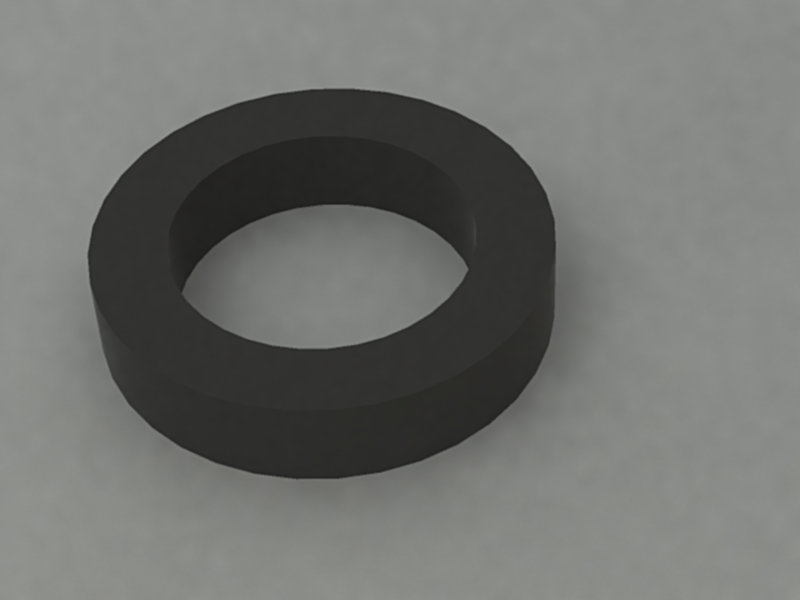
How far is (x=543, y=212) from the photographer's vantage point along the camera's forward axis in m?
0.52

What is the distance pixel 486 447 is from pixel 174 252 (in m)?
0.10

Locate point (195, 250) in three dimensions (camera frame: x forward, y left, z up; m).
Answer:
(0.543, 0.053, 0.013)

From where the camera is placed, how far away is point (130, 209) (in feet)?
1.73

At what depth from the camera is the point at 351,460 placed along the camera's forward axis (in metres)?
0.49

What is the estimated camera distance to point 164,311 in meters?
0.50

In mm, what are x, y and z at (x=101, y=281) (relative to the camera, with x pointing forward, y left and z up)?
(508, 72, 4)

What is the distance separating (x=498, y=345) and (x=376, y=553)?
0.183 feet

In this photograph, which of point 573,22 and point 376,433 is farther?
point 573,22

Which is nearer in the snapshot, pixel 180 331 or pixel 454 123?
pixel 180 331

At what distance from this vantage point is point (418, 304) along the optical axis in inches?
20.97

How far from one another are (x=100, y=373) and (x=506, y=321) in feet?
0.34

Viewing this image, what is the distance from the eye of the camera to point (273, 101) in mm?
554

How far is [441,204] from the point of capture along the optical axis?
541 mm

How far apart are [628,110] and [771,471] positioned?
0.438 feet

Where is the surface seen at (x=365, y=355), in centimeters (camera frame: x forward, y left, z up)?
(48.8, 0.8, -1.3)

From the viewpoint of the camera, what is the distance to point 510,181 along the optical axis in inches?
20.80

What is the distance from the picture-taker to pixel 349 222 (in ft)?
1.82

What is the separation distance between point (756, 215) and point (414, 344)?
0.11m

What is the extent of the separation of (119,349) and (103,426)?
0.02 meters

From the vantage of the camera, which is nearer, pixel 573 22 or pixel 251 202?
pixel 251 202

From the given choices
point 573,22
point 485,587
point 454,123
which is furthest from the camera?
point 573,22

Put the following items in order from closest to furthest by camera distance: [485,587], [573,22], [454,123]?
[485,587] → [454,123] → [573,22]
